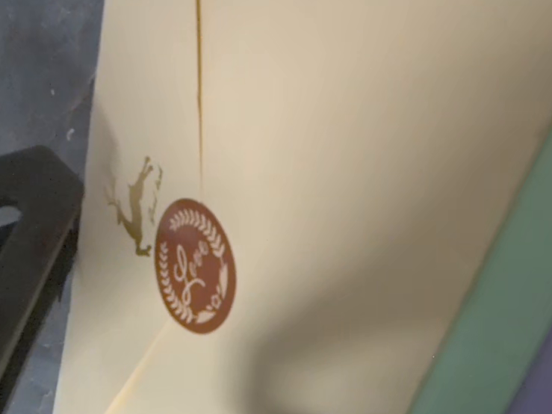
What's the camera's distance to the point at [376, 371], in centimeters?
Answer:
9.8
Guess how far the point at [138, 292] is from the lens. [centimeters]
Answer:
14.2
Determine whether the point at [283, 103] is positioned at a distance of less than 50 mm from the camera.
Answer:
no
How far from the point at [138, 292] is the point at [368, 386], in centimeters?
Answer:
7.2
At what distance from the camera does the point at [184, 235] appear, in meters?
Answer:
0.126
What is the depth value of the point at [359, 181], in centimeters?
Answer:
9.4
